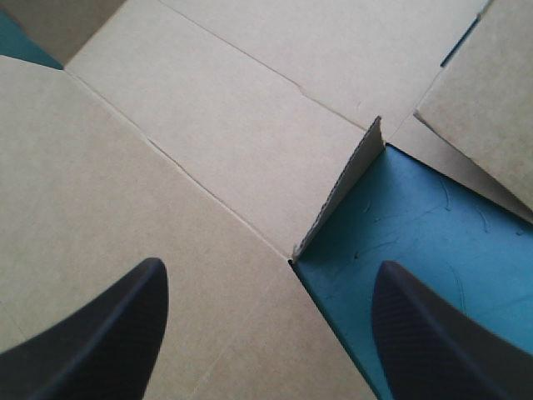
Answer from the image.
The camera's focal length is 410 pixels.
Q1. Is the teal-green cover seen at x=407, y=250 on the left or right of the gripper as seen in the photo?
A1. Right.

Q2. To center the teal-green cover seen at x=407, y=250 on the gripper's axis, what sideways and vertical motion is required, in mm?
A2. Right 84 millimeters, then down 54 millimeters.

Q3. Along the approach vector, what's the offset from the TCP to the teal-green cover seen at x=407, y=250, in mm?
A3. About 115 millimeters.

